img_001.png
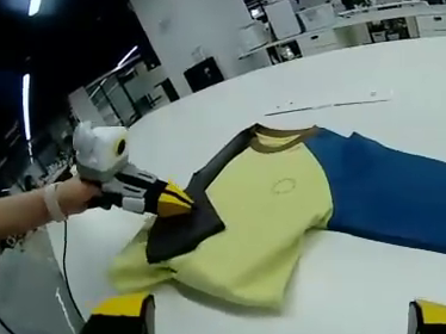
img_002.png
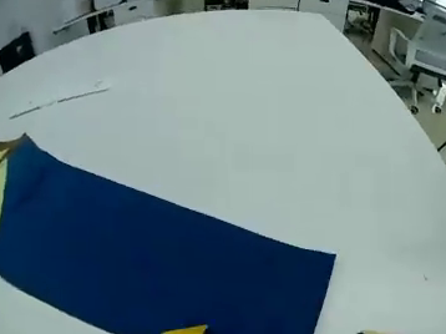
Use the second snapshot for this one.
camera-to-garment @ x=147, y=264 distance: 7 inches.
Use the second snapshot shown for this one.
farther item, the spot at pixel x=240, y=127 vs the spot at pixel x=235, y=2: The spot at pixel x=235, y=2.
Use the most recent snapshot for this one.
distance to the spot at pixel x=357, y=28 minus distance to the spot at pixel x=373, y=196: 141 inches.
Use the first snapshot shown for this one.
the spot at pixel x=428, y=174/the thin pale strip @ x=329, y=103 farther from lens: The thin pale strip @ x=329, y=103.
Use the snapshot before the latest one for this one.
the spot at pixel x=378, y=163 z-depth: 10 inches.
